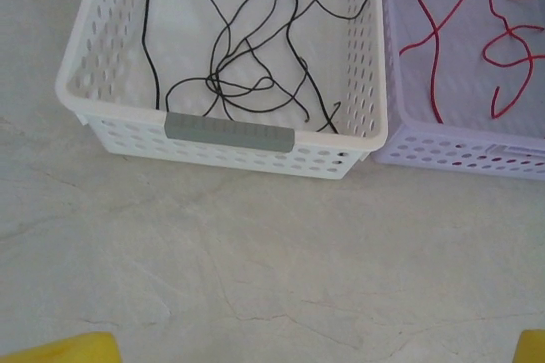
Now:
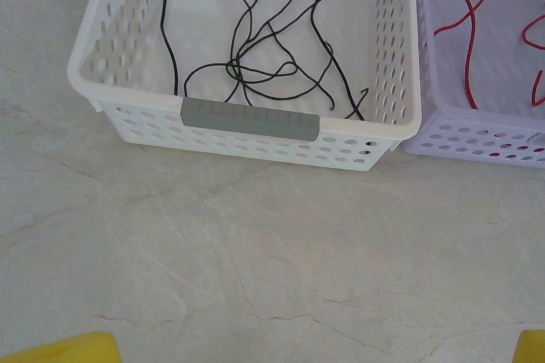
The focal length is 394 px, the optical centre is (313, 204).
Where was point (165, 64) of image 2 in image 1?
[146, 77]
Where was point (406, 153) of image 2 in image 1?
[376, 162]
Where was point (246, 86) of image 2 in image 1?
[225, 99]
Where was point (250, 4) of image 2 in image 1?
[228, 21]
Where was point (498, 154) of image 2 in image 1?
[460, 163]
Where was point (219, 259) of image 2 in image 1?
[200, 264]
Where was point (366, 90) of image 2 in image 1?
[338, 103]
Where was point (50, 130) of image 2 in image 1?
[33, 141]
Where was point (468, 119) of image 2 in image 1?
[431, 132]
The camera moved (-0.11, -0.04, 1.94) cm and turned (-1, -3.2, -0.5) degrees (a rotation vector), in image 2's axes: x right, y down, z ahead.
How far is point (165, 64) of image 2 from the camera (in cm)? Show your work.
In image 1: (146, 77)
Lens distortion: small
With the camera's turn undone = (146, 77) rotated by (1, 3.2, 0.5) degrees = (172, 71)
Shift in x = 172 − 165 = 7 px, too small to triangulate
Depth by eye ≈ 31.9 cm
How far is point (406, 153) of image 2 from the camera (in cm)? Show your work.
In image 1: (376, 162)
Lens distortion: small
With the camera's turn undone = (376, 162) rotated by (1, 3.2, 0.5) degrees = (399, 155)
Shift in x = 399 − 406 = -7 px, too small to triangulate
Depth by eye ≈ 33.4 cm
